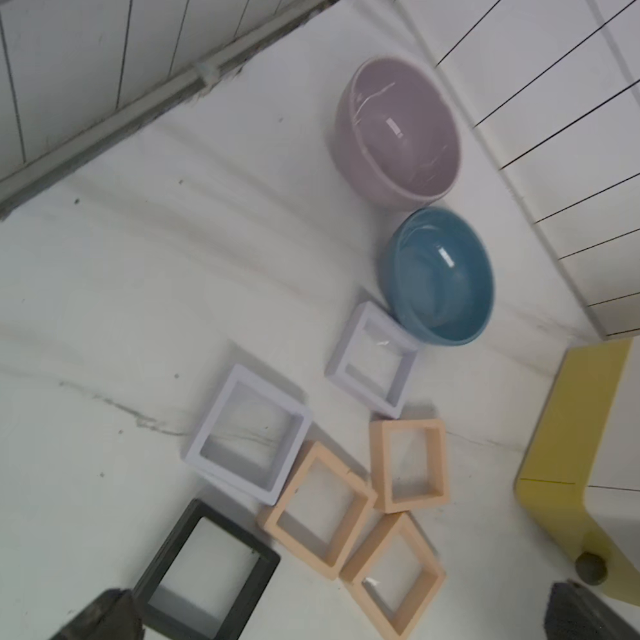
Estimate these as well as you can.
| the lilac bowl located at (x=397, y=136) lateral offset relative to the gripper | 7 cm to the right |
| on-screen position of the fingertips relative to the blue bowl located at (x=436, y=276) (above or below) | below |
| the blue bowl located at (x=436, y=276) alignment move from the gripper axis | 11 cm to the right / 4 cm down |
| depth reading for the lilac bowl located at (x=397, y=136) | 41 cm |
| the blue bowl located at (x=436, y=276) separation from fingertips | 37 cm |
